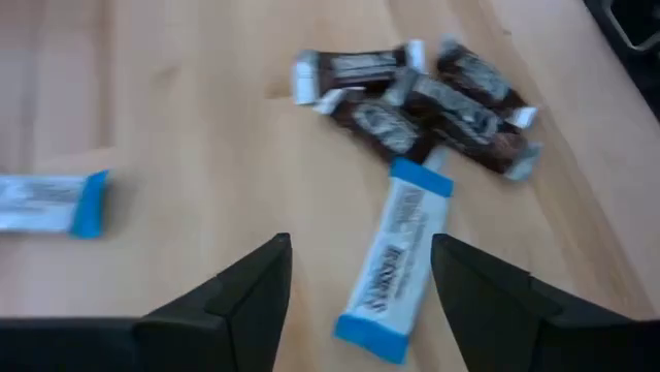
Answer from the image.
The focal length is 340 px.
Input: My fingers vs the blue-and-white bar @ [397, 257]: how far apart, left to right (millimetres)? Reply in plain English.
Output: My estimate is 21 millimetres to the right.
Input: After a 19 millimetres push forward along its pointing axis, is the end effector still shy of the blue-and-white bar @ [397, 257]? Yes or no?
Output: Yes
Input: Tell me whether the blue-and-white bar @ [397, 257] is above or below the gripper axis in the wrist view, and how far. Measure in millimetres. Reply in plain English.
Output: Move 31 millimetres down.
